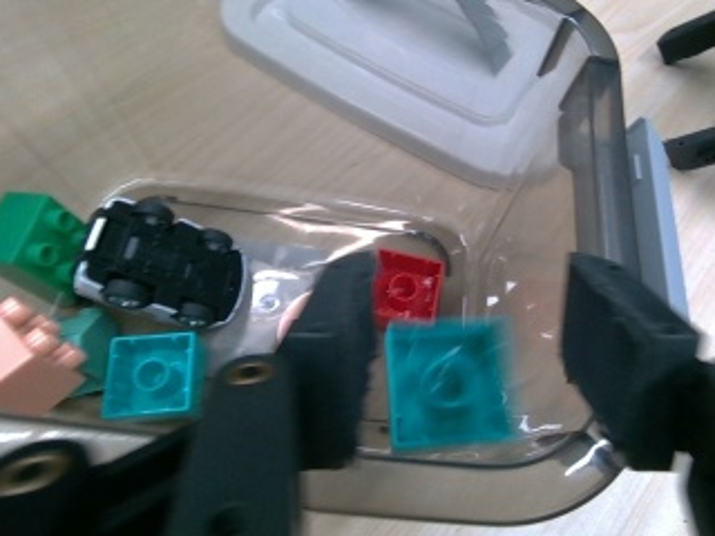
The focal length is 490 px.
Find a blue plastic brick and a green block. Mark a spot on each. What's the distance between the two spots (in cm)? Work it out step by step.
Blue plastic brick: at (157, 362), depth ≈ 19.7 cm
Green block: at (30, 242), depth ≈ 18.8 cm
Offset in the image plane ≈ 6.7 cm
Depth offset = 19.7 - 18.8 = 0.9 cm
Straight-line distance = √(offset in the image plane² + depth offset²) = √(6.7² + 0.9²) = 6.8 cm
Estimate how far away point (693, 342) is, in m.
0.072
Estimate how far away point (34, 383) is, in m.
0.158
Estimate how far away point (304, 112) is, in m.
0.293
